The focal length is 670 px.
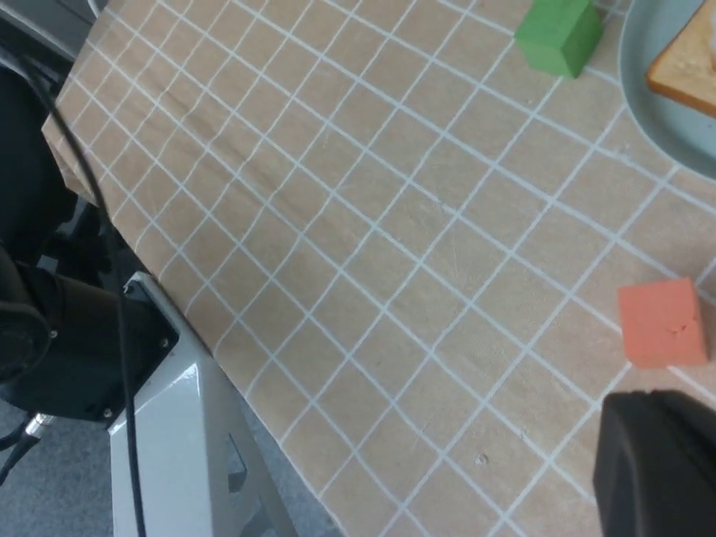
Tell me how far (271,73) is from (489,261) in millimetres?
272

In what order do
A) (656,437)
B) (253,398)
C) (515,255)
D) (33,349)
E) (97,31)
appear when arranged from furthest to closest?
(97,31) > (253,398) > (33,349) > (515,255) > (656,437)

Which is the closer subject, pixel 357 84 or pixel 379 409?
pixel 379 409

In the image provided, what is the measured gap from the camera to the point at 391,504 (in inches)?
15.98

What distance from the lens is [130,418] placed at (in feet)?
1.703

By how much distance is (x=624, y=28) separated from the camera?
1.291 ft

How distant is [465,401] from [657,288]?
12.9 centimetres

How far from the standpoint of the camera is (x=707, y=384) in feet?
1.099

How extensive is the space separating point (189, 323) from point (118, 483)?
0.458 ft

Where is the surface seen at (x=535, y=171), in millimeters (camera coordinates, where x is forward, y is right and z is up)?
(420, 110, 60)

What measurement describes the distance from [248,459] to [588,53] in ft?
1.343

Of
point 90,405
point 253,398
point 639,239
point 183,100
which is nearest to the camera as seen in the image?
point 639,239

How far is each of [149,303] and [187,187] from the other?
106 mm

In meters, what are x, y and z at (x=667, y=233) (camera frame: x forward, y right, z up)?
(0.367, 0.169, 0.019)

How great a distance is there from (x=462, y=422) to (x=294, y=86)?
1.012 ft

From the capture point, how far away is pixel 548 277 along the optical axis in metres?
0.394

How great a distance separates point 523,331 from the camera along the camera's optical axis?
1.287ft

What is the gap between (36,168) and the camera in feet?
4.166

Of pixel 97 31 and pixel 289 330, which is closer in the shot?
pixel 289 330

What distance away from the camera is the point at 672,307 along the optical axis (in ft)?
1.058

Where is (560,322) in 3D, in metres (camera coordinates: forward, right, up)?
(0.383, 0.116, -0.031)

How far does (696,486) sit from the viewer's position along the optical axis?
0.265 feet

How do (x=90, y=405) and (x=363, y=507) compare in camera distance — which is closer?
(x=363, y=507)
